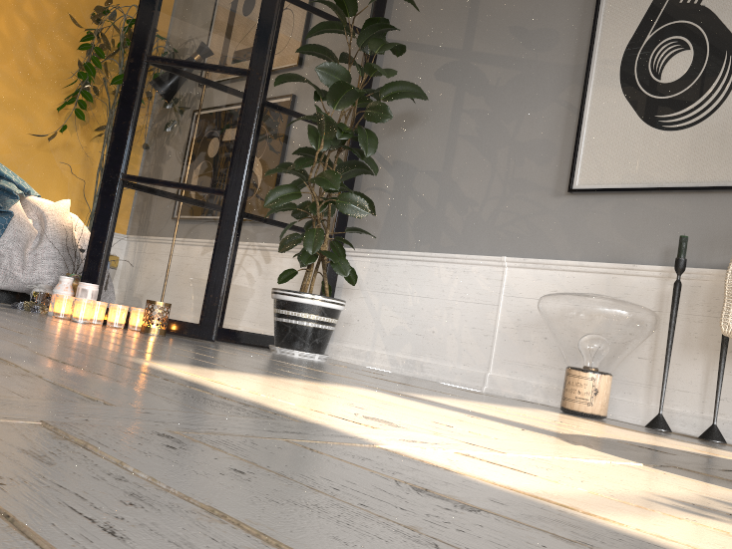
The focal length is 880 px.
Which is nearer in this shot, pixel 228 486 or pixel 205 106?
pixel 228 486

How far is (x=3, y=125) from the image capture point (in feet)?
20.3

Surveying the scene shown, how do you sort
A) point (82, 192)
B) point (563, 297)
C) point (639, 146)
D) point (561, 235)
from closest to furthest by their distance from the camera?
point (563, 297), point (639, 146), point (561, 235), point (82, 192)

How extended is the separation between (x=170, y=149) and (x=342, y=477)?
3.21m

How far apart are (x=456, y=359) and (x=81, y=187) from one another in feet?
12.2

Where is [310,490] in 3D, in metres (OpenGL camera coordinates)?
(-0.05, -0.20, -0.81)

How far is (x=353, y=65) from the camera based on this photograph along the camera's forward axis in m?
4.41

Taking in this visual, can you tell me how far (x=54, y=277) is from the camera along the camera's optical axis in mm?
4122

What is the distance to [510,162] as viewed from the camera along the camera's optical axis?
4005 millimetres

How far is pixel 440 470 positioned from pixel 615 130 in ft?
9.09

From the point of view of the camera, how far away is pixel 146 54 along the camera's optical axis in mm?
3959

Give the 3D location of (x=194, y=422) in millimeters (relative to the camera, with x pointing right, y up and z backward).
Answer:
(-218, -189, -1131)

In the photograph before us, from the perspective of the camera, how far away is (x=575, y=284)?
362 cm

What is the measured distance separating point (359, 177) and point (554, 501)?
389cm

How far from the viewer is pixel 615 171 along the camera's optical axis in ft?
11.6

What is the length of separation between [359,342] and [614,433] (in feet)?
7.32

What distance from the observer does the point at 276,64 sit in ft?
14.7

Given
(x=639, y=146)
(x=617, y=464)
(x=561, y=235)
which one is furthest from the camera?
(x=561, y=235)

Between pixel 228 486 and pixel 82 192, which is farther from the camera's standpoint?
pixel 82 192

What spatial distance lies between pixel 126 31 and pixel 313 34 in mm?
2165

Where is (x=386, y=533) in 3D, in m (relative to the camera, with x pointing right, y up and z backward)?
(0.02, -0.20, -0.69)

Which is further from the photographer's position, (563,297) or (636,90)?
(636,90)

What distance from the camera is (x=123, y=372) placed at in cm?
170
